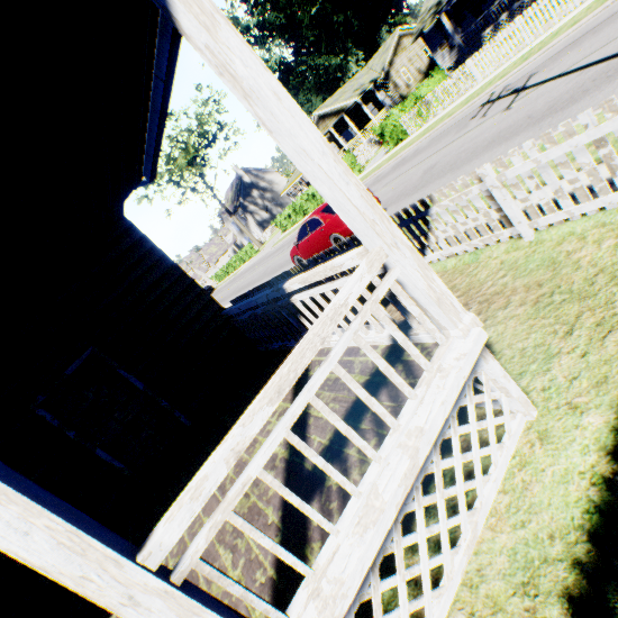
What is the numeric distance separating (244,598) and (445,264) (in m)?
5.71

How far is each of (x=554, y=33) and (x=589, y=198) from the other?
1448cm

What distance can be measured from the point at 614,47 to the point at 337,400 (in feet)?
35.1

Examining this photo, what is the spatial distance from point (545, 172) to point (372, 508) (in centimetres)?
434

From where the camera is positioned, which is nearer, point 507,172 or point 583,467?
point 583,467

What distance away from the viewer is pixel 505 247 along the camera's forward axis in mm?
5347

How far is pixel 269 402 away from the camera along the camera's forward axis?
2.09 meters

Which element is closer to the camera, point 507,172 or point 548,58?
point 507,172

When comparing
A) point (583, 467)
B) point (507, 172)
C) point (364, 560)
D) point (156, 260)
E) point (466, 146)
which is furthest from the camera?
point (466, 146)

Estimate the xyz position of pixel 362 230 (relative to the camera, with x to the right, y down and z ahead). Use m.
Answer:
(0.39, -0.56, 2.61)

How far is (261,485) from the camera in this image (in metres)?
3.52

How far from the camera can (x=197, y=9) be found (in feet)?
6.97

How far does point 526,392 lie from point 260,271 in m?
27.0

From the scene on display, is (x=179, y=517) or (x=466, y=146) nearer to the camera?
(x=179, y=517)

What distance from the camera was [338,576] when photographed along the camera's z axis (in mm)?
2045

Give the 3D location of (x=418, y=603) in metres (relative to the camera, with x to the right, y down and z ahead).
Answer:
(0.76, 2.03, 2.44)

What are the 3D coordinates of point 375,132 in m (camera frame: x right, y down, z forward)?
(4.41, -11.62, 23.80)

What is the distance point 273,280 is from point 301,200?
24.2 metres

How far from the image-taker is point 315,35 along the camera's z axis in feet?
213

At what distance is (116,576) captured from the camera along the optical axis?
1.61 metres

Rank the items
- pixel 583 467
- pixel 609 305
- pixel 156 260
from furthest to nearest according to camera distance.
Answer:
1. pixel 156 260
2. pixel 609 305
3. pixel 583 467

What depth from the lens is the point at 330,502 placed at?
2652mm

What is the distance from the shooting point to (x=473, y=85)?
63.7ft
